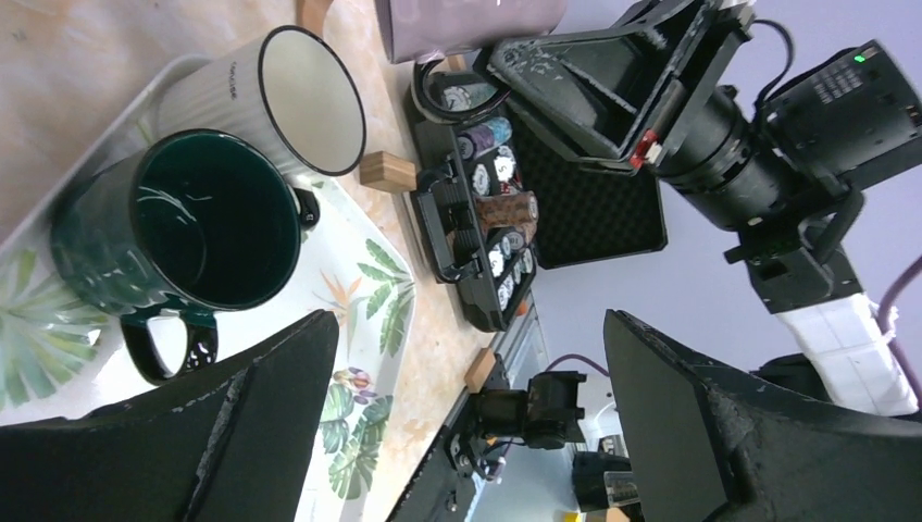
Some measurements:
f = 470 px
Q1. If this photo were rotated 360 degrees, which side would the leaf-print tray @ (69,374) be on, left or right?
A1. Left.

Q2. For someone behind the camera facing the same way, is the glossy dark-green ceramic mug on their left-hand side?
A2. Yes.

